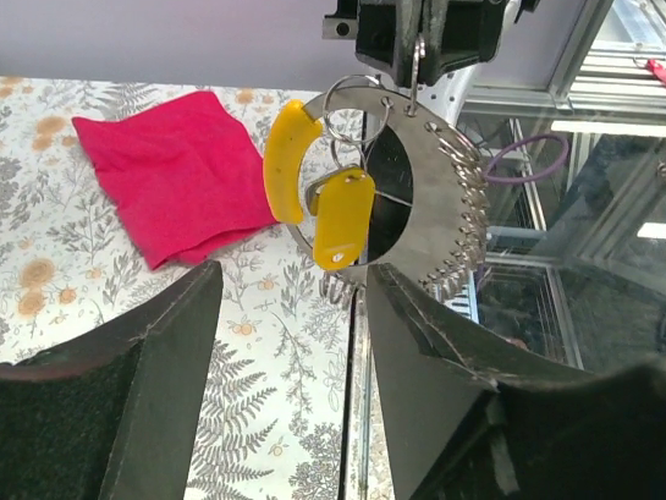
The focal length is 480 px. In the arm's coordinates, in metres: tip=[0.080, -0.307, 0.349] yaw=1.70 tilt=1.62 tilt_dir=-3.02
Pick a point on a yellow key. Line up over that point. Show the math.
Yellow key: at (345, 201)
Going straight down, the gripper lands: below the image
Gap right in the image ≈ 0.019 m
Gap up in the image ≈ 0.032 m
Image right, in the arm's axes = (cos(yaw), sin(yaw)) = (cos(1.70), sin(1.70)) = (-0.129, 0.992)
Image up, in the arm's axes = (-sin(yaw), cos(yaw)) = (-0.992, -0.129)
Move = gap right × image right + gap up × image up = 0.019 × (-0.129, 0.992) + 0.032 × (-0.992, -0.129) = (-0.034, 0.015) m
New position = tip + move = (0.080, -0.307) + (-0.034, 0.015) = (0.046, -0.292) m
Length of the move = √((-0.034)² + 0.015²) = 0.037 m
Lined up already (within 0.02 m)? 0.037 ≥ 0.02, so no
